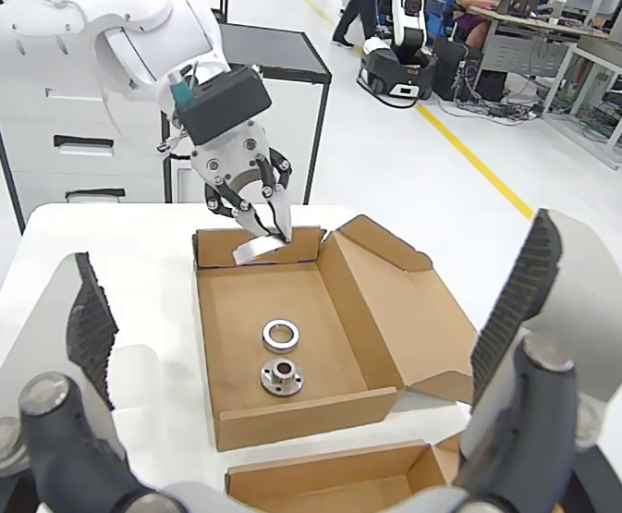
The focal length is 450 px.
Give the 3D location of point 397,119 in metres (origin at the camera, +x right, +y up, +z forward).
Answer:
(0.601, 1.000, 3.212)

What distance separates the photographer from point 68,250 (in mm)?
702

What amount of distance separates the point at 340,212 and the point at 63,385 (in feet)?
2.774

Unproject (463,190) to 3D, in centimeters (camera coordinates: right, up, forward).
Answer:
(85.8, 37.6, 255.0)

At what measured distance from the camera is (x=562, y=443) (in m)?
0.067

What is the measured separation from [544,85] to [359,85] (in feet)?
6.710

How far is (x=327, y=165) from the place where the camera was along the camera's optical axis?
249.4 cm

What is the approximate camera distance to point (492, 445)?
0.231ft

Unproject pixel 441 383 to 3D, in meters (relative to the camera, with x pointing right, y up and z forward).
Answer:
(0.156, -0.159, 0.558)

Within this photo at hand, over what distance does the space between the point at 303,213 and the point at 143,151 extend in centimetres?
43.5

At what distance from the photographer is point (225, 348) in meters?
0.609

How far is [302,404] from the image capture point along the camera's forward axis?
0.490 m

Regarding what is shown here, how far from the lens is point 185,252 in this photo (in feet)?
2.439

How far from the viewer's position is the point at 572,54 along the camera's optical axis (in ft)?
11.886

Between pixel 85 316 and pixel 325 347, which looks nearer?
pixel 85 316

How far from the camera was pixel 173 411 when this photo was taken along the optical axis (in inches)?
20.96

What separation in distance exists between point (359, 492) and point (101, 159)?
3.004 ft

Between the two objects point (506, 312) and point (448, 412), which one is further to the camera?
point (448, 412)

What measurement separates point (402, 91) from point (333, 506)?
3.386 meters

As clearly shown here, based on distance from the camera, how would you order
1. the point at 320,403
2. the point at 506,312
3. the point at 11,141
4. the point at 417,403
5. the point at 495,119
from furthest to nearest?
the point at 495,119 → the point at 11,141 → the point at 417,403 → the point at 320,403 → the point at 506,312

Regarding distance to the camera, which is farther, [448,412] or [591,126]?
[591,126]

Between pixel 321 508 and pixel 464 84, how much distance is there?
3.811 meters

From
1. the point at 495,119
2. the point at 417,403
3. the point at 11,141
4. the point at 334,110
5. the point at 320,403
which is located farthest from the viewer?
the point at 495,119
